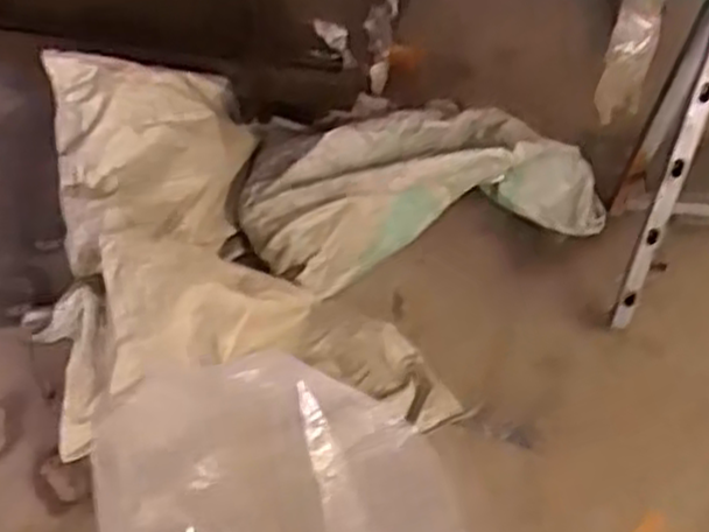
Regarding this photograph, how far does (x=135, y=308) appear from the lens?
1.748 metres

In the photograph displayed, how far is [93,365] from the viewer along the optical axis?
169.0 centimetres

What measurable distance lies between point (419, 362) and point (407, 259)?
0.878ft

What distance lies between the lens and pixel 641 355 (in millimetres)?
1843

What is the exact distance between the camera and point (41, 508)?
1.644 meters

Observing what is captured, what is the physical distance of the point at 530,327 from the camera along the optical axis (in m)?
1.878

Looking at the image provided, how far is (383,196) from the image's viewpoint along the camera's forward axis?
193.4cm

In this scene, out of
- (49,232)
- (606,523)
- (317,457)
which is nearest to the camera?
(317,457)

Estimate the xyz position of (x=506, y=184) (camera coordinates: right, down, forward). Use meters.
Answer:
(0.344, -0.183, 2.047)

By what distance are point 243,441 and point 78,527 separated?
0.318 meters

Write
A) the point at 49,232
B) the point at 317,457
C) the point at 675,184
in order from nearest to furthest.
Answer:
the point at 317,457
the point at 675,184
the point at 49,232

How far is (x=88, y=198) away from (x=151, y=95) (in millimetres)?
260

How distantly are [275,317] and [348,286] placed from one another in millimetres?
212

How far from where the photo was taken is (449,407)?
1690 millimetres

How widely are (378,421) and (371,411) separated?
0.91 inches

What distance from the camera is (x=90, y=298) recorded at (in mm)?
1743

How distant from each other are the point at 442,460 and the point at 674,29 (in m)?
0.858

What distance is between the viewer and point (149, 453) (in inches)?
64.06

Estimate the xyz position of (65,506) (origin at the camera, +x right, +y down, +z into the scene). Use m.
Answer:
(-0.505, 0.422, 1.611)

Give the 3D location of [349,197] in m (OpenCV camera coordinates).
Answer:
(-0.011, -0.144, 1.919)

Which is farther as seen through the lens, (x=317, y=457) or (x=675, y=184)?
(x=675, y=184)

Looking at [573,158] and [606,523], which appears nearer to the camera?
[606,523]

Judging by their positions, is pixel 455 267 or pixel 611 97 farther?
pixel 455 267
